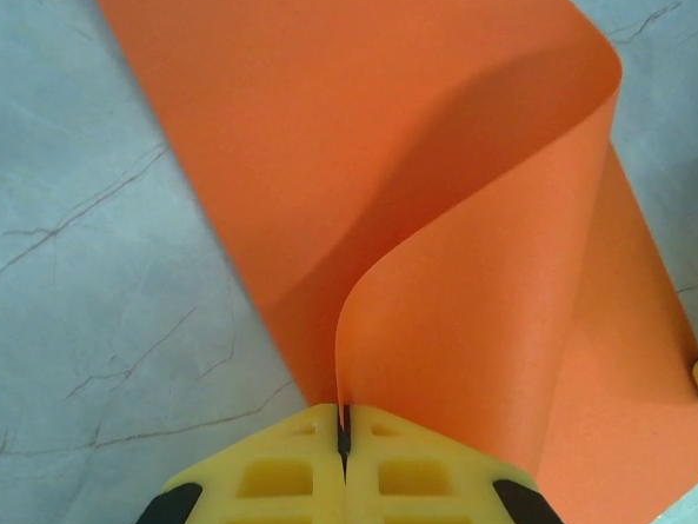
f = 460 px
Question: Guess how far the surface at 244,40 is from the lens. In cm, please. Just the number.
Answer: 9.1

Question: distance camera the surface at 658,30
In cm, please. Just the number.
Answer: 11.9

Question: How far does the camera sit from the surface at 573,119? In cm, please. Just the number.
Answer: 11.0

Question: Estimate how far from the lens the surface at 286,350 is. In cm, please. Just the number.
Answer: 9.3

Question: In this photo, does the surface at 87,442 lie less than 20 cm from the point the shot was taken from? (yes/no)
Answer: Yes

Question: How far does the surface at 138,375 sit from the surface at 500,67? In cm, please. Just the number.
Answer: 10.1

